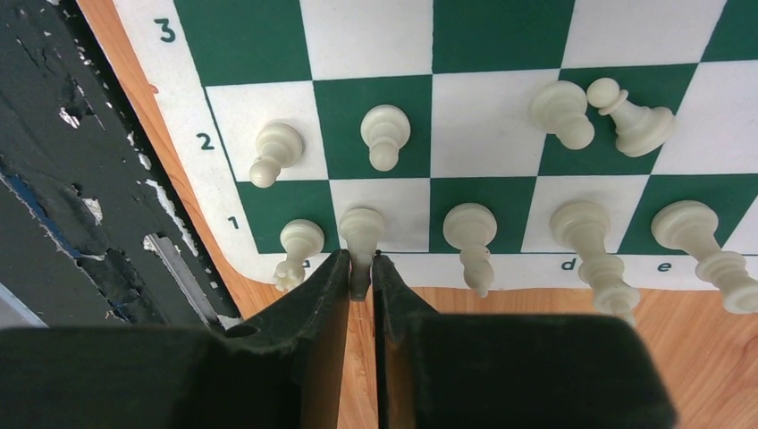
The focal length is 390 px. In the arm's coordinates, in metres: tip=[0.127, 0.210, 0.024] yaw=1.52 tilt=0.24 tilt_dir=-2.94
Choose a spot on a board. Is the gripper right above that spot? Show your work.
Board: pixel (256, 63)
Where the gripper would land: (363, 237)
Offset right in the image ≈ -0.031 m
Offset up in the image ≈ 0.071 m
Image right, in the arm's axes = (cos(yaw), sin(yaw)) = (cos(1.52), sin(1.52)) = (0.051, 0.999)
Image up, in the arm's axes = (-sin(yaw), cos(yaw)) = (-0.999, 0.051)
Move = offset right × image right + offset up × image up = -0.031 × (0.051, 0.999) + 0.071 × (-0.999, 0.051) = (-0.073, -0.027) m
Goal = tip + move = (0.127, 0.210) + (-0.073, -0.027) = (0.054, 0.183) m
Distance to move = √((-0.073)² + (-0.027)²) = 0.078 m
Lined up (within 0.02 m)? 0.078 ≥ 0.02, so no
